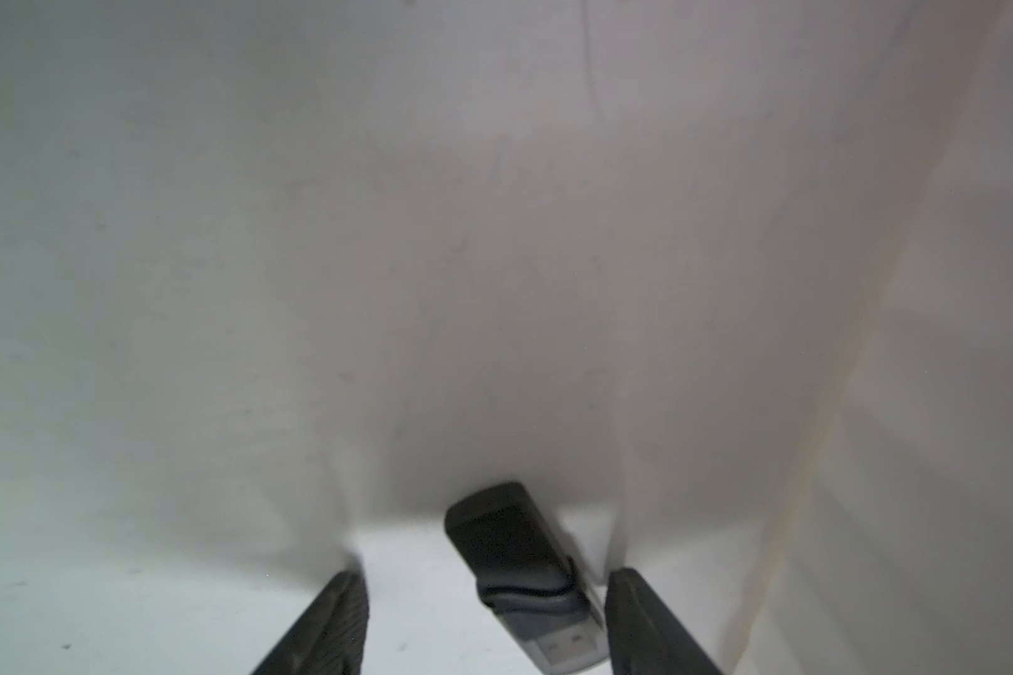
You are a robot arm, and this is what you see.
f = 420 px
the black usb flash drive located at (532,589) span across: 0.8 inches
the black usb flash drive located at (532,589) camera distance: 3.5 inches
